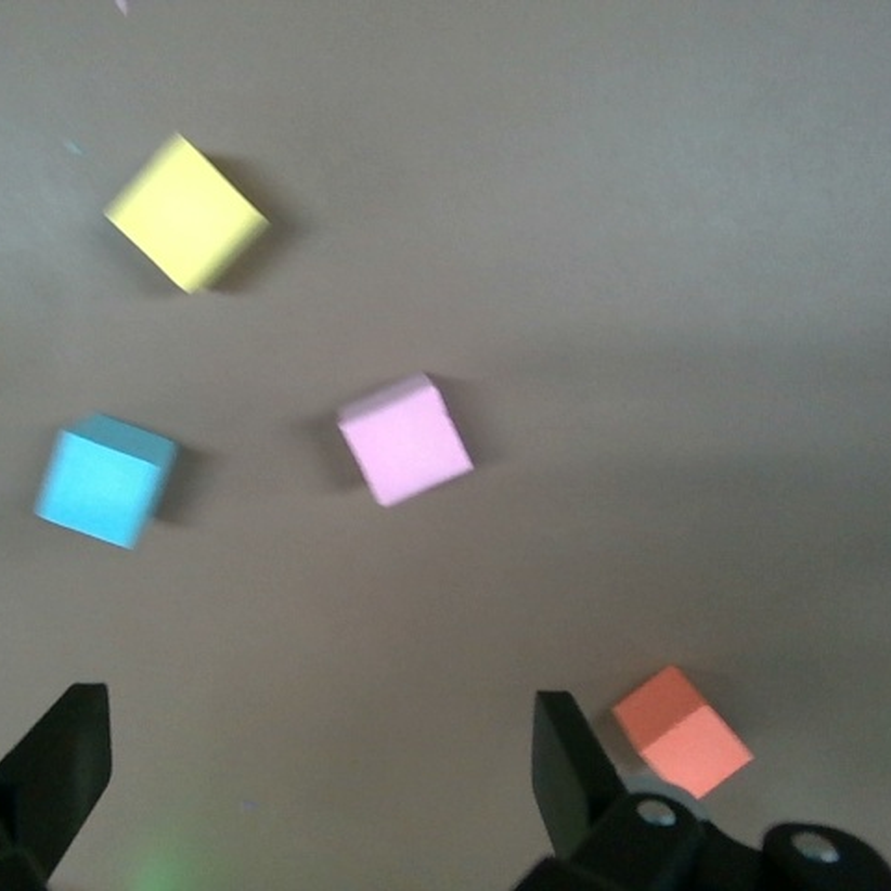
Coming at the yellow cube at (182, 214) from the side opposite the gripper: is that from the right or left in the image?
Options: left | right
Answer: left
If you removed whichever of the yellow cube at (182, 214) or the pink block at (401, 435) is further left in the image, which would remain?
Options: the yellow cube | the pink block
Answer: the pink block
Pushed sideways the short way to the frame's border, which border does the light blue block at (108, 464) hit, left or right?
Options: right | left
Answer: left
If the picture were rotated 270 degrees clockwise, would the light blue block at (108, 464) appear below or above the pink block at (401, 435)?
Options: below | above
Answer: below
